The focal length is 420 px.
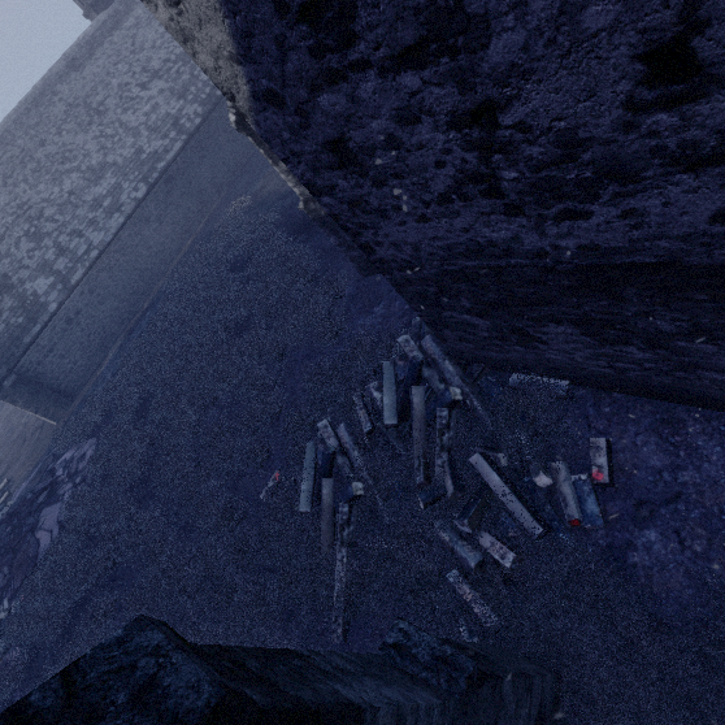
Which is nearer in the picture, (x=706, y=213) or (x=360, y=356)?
(x=706, y=213)

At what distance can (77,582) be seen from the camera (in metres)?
9.72

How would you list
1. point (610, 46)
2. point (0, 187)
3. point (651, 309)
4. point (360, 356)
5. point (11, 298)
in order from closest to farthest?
point (610, 46)
point (651, 309)
point (360, 356)
point (11, 298)
point (0, 187)

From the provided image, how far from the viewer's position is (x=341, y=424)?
6.75 metres

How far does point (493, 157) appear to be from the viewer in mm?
2827

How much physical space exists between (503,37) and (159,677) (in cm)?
316

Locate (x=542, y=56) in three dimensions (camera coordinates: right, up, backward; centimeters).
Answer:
(90, 154, -213)

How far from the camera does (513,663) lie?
11.4ft

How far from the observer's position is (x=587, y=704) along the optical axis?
3.61 metres

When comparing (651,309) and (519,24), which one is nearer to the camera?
(519,24)

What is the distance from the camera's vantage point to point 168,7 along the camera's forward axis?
3.01 m

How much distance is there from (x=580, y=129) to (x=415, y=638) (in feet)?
10.8

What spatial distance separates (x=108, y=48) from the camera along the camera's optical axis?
2194 cm

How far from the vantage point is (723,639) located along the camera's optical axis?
3399mm

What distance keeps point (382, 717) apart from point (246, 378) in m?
8.24

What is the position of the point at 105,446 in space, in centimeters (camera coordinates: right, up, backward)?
(-826, -269, -1296)

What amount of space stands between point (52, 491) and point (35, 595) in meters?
3.99

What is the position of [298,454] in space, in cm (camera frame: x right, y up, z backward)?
(-118, -166, -751)

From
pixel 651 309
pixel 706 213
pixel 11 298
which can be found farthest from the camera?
pixel 11 298

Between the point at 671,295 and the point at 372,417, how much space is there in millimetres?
4424

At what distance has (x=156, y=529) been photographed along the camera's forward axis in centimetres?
883

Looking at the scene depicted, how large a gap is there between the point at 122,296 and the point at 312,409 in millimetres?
16837

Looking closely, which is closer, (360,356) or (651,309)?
(651,309)
